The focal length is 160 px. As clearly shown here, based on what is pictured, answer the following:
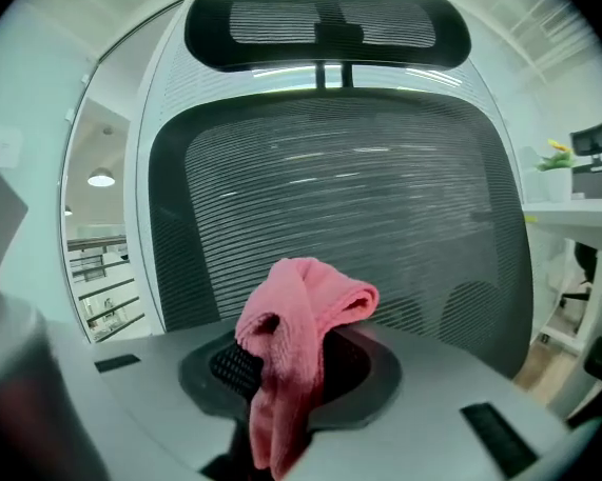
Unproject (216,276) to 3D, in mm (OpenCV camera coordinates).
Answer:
(-79, 34, 137)

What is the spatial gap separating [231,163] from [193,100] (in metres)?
0.303

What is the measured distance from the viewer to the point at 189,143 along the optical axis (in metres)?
0.154

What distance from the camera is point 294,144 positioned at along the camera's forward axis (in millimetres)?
158

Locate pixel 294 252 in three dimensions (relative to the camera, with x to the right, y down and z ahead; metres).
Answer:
(-0.006, 0.011, 0.143)

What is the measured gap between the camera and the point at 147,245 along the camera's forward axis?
0.870 ft

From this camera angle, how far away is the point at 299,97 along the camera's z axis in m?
0.166

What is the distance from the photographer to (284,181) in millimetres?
152

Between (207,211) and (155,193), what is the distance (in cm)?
7.0

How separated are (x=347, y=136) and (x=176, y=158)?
0.207m

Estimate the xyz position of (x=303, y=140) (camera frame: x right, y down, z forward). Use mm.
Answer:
(3, -112, 159)

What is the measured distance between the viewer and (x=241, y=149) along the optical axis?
15.5cm

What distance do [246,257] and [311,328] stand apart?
0.094 meters

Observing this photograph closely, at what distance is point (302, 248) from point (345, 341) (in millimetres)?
88

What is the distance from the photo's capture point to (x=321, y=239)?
0.476 feet

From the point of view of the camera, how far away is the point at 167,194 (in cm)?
14.0

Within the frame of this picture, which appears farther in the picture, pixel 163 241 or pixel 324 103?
pixel 324 103

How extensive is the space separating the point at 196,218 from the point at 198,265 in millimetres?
48

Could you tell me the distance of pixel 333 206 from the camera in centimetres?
14.9
